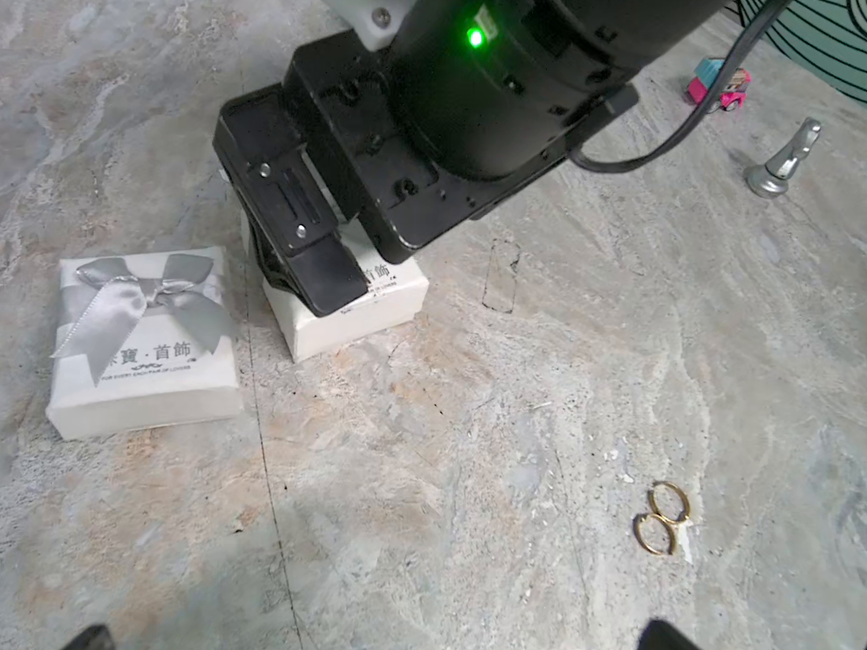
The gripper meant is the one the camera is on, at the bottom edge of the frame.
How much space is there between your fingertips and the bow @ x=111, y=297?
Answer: The gap is 188 mm.
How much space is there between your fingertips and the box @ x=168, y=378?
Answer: The gap is 154 mm.
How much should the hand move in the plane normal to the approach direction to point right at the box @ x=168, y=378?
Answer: It's 86 mm to the left and 25 mm down.
